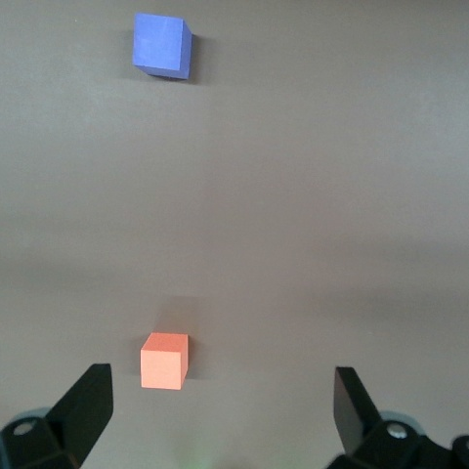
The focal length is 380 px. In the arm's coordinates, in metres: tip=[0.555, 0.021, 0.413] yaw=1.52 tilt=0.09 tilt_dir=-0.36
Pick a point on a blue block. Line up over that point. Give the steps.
Blue block: at (163, 38)
Spot straight below the gripper: (248, 220)
Offset right in the picture: about -0.100 m
Offset up in the picture: about 0.240 m
Picture right, in the arm's axes = (cos(yaw), sin(yaw)) = (cos(1.52), sin(1.52)) = (0.051, 0.999)
Picture up, in the arm's axes = (-sin(yaw), cos(yaw)) = (-0.999, 0.051)
Move = offset right * picture right + offset up * picture up = -0.100 * (0.051, 0.999) + 0.240 * (-0.999, 0.051) = (-0.245, -0.088) m
Target = tip + move = (0.555, 0.021) + (-0.245, -0.088) = (0.310, -0.067) m
Length of the move = sqrt((-0.245)^2 + (-0.088)^2) = 0.260 m
Lined up already (within 0.02 m)? 0.260 >= 0.02, so no
